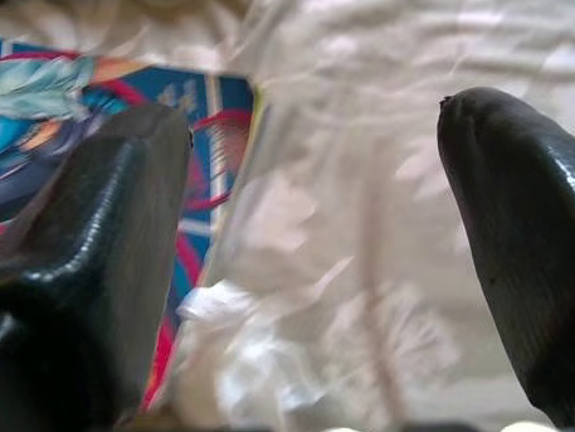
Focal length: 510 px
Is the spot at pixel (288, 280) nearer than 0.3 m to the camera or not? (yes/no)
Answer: yes
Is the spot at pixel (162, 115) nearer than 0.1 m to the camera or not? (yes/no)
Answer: yes
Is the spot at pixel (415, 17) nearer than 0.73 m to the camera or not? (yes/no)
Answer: yes
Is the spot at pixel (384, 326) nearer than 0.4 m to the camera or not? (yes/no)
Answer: yes
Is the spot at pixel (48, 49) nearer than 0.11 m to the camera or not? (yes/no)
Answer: no
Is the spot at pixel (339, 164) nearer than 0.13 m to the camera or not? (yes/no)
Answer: no
